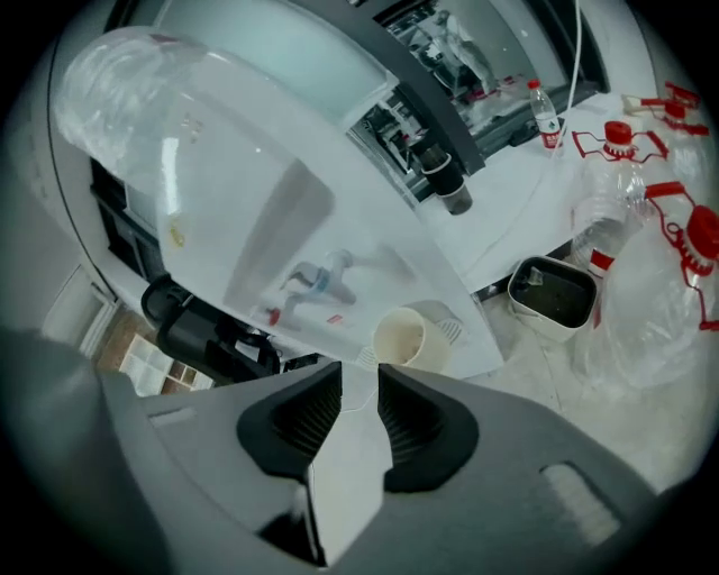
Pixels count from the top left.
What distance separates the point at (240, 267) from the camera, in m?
0.16 m from the camera.
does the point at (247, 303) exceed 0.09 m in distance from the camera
yes
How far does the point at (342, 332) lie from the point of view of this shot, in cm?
The camera is 32 cm from the point at (342, 332).
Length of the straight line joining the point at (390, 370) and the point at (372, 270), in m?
Roughly 0.12 m.
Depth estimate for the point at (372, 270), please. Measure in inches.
7 in.
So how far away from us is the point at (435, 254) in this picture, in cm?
13 cm.
